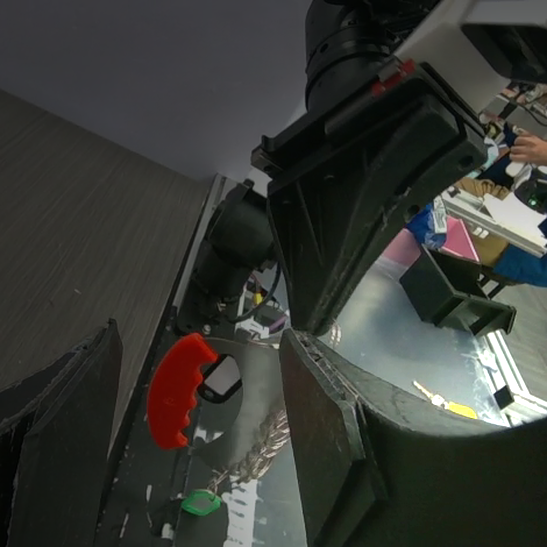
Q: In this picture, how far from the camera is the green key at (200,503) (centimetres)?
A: About 37.2 cm from the camera.
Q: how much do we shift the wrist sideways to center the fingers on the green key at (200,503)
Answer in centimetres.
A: Best guess: 0.6 cm left.
